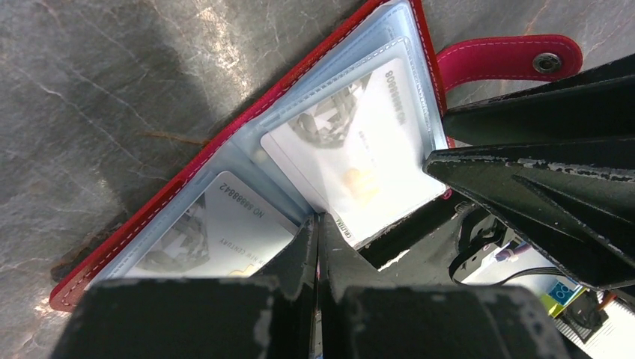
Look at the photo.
Operator: Hey, in this wrist-cam shot, is the card holder seen at <230, 170> down or up from the red cover seen at <466, 52>?
Robot: down
Operator: Which way along the image's horizontal axis does the white credit card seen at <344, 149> need to go to meet the card holder seen at <230, 170>? Reply with left or right.
Robot: left
Operator: Versus the red cover seen at <466, 52>, is the card holder seen at <230, 170> further right or further left in the image?
Robot: left
Operator: in the picture, is the red cover seen at <466, 52> down or up relative to the white credit card?
Robot: up
Operator: Compared with 30 millimeters, is the white credit card wider?
Robot: yes
